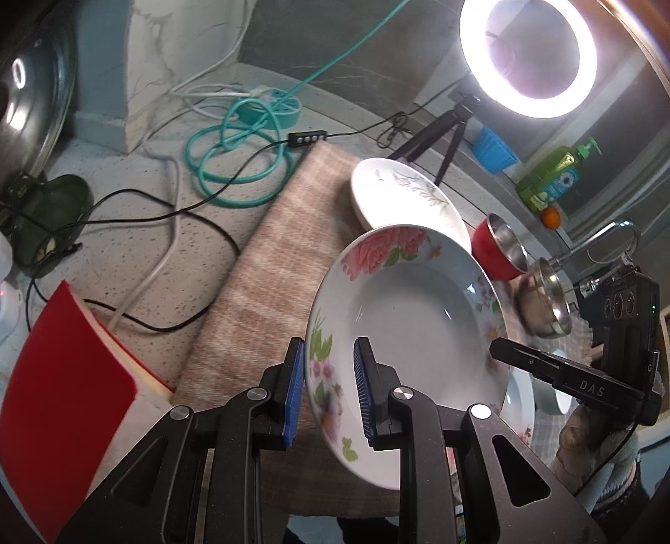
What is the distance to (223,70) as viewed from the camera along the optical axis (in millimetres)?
324

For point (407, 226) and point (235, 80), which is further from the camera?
point (235, 80)

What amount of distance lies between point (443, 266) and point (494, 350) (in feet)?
0.268

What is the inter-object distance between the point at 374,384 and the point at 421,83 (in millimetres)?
481

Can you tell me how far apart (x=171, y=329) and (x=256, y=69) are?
48.1 centimetres

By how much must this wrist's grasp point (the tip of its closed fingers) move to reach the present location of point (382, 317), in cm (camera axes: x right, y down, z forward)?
(3.3, -0.9, 3.1)

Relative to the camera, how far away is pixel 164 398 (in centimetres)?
13.2

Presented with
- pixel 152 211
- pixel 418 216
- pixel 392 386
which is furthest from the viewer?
pixel 418 216

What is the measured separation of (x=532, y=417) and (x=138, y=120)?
62.6 cm

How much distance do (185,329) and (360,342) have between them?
15.2 cm

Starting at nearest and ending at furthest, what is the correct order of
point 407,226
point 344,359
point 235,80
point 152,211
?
point 344,359 → point 407,226 → point 152,211 → point 235,80

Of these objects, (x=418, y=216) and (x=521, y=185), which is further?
(x=521, y=185)

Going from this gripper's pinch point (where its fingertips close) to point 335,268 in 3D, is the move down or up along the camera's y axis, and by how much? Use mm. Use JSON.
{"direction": "up", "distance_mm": 40}

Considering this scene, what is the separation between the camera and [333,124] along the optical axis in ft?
1.383

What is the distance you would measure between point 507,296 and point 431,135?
286 millimetres

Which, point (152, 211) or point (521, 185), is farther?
point (521, 185)

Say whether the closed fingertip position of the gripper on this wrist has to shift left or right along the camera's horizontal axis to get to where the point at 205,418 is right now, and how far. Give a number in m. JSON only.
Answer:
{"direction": "left", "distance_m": 0.041}

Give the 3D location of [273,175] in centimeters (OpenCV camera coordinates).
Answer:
(-7.2, -12.8, 29.8)

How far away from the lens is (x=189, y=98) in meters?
0.227

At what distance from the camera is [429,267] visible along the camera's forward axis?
0.179 m

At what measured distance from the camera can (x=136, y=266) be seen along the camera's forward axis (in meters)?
0.186

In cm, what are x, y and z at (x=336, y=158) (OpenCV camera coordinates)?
(0.7, -15.6, 31.1)

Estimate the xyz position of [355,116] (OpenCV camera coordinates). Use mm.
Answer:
(47, -307, 417)

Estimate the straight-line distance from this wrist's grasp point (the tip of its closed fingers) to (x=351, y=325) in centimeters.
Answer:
2.2

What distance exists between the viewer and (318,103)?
0.407 m

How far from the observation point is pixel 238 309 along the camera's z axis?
0.183 meters

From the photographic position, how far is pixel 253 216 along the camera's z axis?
0.261m
